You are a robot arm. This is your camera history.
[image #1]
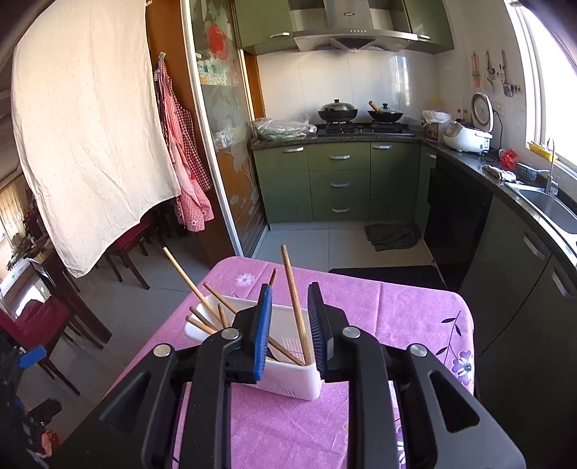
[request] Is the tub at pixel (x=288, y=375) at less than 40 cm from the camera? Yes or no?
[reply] Yes
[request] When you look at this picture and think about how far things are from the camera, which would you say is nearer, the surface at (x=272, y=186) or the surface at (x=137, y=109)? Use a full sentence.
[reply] Of the surface at (x=272, y=186) and the surface at (x=137, y=109), nearest the camera position is the surface at (x=137, y=109).
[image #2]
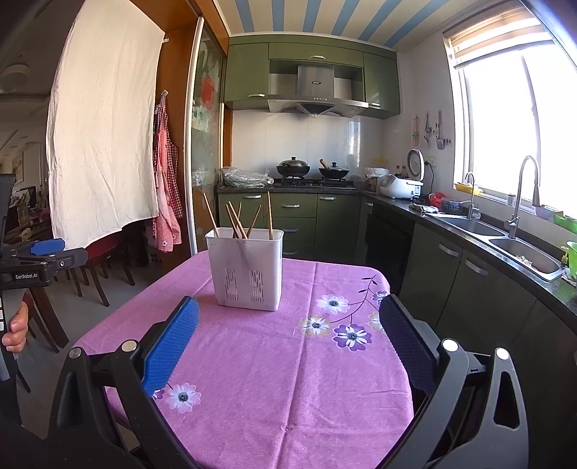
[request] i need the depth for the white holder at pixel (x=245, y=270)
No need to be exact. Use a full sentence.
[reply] The estimated depth of the white holder at pixel (x=245, y=270) from the camera is 41 cm.
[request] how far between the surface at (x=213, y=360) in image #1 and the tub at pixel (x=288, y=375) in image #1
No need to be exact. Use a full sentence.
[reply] The segment joining the surface at (x=213, y=360) in image #1 and the tub at pixel (x=288, y=375) in image #1 has a length of 15 cm.
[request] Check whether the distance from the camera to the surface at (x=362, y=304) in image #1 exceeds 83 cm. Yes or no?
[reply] No
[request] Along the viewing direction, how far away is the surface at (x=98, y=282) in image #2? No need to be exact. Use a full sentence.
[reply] The depth at the surface at (x=98, y=282) in image #2 is 129 cm.
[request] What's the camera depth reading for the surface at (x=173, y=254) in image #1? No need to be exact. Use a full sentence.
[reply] The range from the camera to the surface at (x=173, y=254) in image #1 is 192 cm.
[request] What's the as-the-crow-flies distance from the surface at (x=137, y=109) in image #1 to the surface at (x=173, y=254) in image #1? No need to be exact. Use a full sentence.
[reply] The segment joining the surface at (x=137, y=109) in image #1 and the surface at (x=173, y=254) in image #1 has a length of 140 cm.
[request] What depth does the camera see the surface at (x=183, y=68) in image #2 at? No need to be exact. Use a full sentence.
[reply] The estimated depth of the surface at (x=183, y=68) in image #2 from the camera is 103 cm.
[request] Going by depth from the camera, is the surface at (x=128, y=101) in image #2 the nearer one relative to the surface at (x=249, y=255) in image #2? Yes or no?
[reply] No
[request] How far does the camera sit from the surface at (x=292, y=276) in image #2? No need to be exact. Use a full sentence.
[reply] Relative to the camera, the surface at (x=292, y=276) in image #2 sits at a depth of 59 cm.
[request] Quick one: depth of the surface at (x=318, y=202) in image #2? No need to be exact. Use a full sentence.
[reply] The distance from the camera to the surface at (x=318, y=202) in image #2 comes out to 190 cm.
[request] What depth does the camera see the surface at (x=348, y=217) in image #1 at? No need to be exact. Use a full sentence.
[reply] Seen from the camera, the surface at (x=348, y=217) in image #1 lies at a depth of 180 cm.
